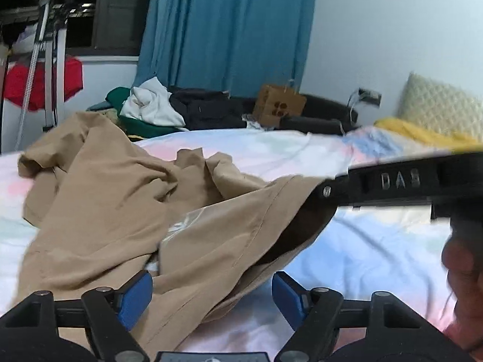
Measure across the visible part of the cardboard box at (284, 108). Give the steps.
Physical size: about 32.2 cm
Edge pixels: (256, 100), (301, 114)
Size in the image = sqrt((301 - 256)^2 + (114 - 100)^2) = 47 px
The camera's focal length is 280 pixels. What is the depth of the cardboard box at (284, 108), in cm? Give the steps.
Depth = focal length * physical size / size in the image = 280 * 32.2 / 47 = 191.8 cm
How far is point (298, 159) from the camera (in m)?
0.65
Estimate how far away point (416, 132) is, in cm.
107.7
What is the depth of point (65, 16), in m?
0.83
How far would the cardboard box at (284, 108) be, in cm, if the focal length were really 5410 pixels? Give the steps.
Depth = focal length * physical size / size in the image = 5410 * 32.2 / 47 = 3706.4 cm
